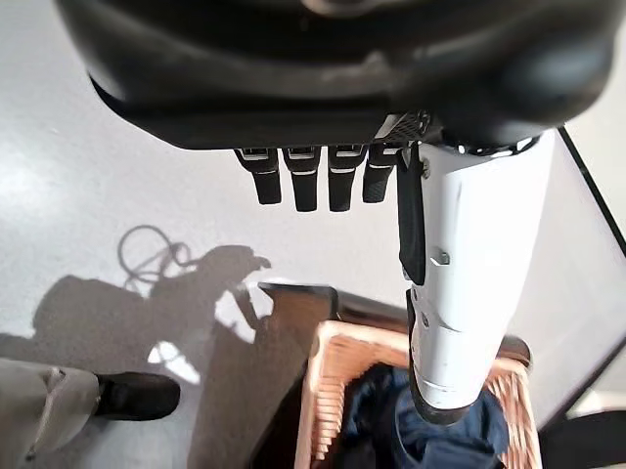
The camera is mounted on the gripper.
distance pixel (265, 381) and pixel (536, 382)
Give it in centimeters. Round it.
71
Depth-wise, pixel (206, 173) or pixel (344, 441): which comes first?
pixel (344, 441)
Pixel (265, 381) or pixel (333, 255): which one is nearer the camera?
pixel (265, 381)
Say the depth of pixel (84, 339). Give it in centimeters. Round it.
44
